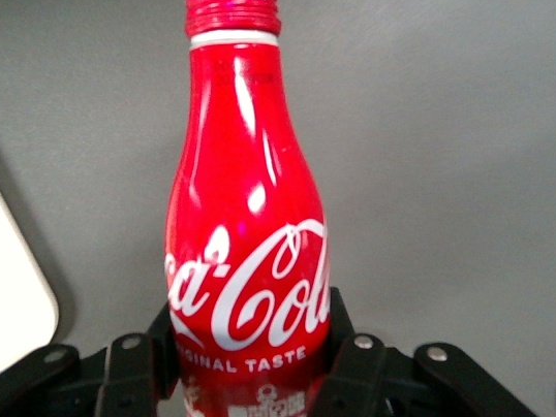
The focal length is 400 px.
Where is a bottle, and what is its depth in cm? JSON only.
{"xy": [246, 251], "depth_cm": 10.3}
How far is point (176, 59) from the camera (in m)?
0.270
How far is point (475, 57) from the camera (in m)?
0.282
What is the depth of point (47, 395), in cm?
9.2
